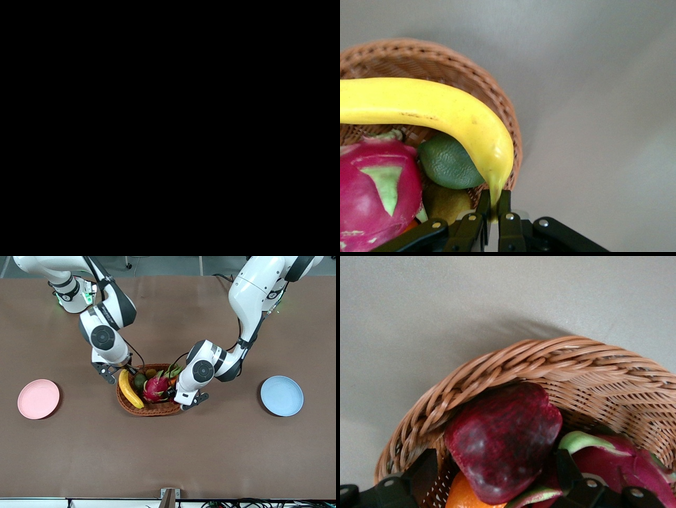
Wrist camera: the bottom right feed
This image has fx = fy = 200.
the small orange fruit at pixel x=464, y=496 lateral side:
left
